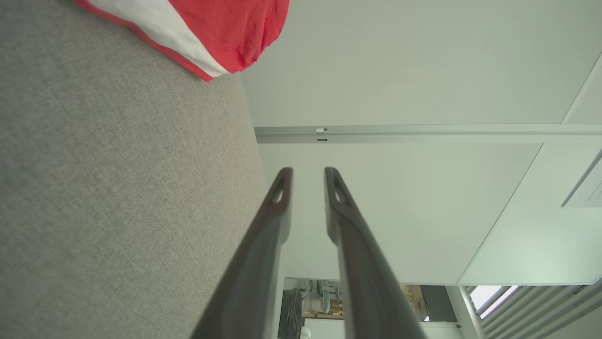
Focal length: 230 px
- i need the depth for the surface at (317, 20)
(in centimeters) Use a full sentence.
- The depth of the surface at (317, 20) is 57.0 cm.
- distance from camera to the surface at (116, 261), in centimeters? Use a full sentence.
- Along the camera's viewing axis, the surface at (116, 261) is 14.1 cm out.
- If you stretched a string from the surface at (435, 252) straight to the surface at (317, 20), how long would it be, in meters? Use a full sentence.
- The distance separating the surface at (435, 252) and the surface at (317, 20) is roughly 1.082 m.
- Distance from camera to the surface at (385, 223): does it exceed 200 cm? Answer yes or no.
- No.
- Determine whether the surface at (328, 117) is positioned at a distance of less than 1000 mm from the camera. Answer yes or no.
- Yes.
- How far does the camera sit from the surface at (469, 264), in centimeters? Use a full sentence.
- The depth of the surface at (469, 264) is 106.6 cm.
